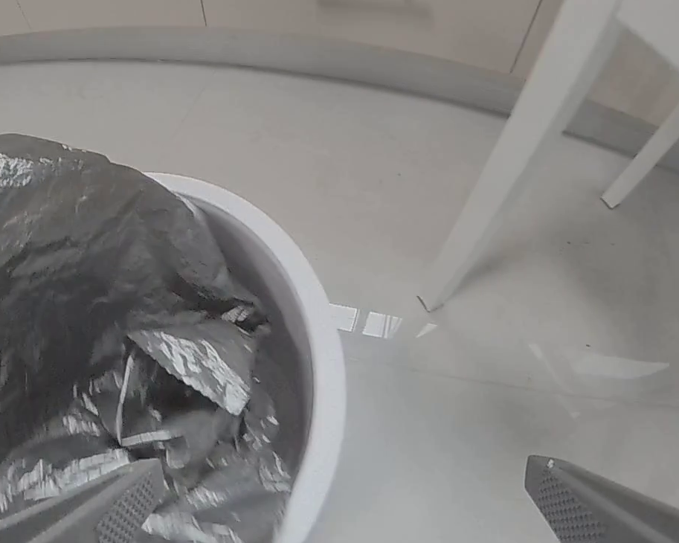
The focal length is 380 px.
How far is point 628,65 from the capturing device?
419 millimetres

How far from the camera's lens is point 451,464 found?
1.210 feet

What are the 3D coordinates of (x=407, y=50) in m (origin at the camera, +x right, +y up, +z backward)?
(0.098, 0.314, -0.498)

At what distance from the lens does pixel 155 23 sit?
50.6 centimetres

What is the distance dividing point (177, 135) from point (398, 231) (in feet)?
1.20

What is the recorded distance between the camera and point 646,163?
1.509 ft

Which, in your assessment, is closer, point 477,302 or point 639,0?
point 639,0

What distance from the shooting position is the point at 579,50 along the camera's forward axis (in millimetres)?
158

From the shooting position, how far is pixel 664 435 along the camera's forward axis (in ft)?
1.26

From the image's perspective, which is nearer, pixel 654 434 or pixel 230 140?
pixel 654 434

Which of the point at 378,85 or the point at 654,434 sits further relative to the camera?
the point at 378,85

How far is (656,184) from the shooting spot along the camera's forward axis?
0.58 metres

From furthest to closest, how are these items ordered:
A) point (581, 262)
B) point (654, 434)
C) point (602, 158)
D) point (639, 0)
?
point (602, 158)
point (581, 262)
point (654, 434)
point (639, 0)

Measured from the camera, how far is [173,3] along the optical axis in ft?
1.55

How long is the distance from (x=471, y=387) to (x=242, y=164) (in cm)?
41.8

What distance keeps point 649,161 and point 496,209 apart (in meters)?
0.40

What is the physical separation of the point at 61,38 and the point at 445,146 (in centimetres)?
76.9

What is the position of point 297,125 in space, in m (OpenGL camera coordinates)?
(-0.063, 0.224, -0.568)

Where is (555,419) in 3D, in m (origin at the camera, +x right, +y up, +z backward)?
(0.249, -0.170, -0.393)

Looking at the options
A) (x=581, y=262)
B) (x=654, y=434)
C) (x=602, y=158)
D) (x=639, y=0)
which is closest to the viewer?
(x=639, y=0)

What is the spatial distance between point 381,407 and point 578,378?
24.9 centimetres

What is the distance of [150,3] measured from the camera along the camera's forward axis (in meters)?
0.47

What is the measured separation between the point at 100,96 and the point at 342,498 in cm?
73.4
